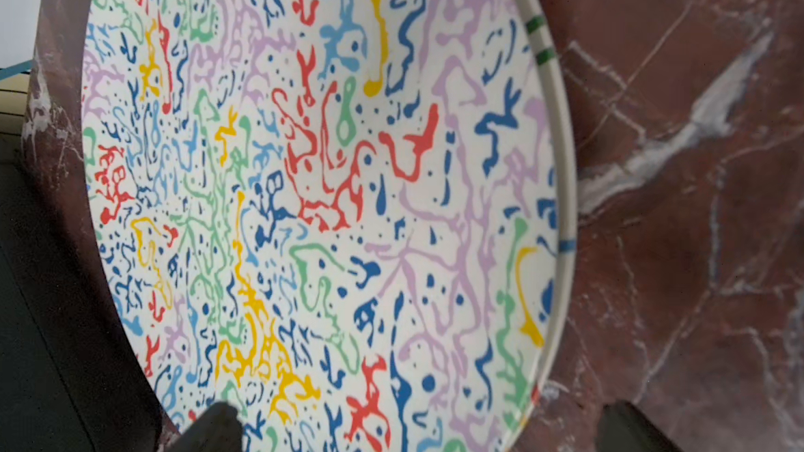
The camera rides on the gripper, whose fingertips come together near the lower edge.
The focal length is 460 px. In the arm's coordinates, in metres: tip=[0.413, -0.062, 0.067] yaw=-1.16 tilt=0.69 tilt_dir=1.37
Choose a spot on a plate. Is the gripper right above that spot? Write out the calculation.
Plate: pixel (326, 119)
Going straight down, the gripper lands at: (497, 350)
Offset right in the image ≈ -0.068 m
Offset up in the image ≈ 0.058 m
Image right, in the arm's axes = (cos(yaw), sin(yaw)) = (cos(-1.16), sin(-1.16)) = (0.399, -0.917)
Image up, in the arm's axes = (-sin(yaw), cos(yaw)) = (0.917, 0.399)
Move = offset right × image right + offset up × image up = -0.068 × (0.399, -0.917) + 0.058 × (0.917, 0.399) = (0.026, 0.085) m
Goal = tip + move = (0.413, -0.062) + (0.026, 0.085) = (0.439, 0.023) m
Distance to move = √(0.026² + 0.085²) = 0.089 m
Lined up (within 0.02 m)? 0.089 ≥ 0.02, so no
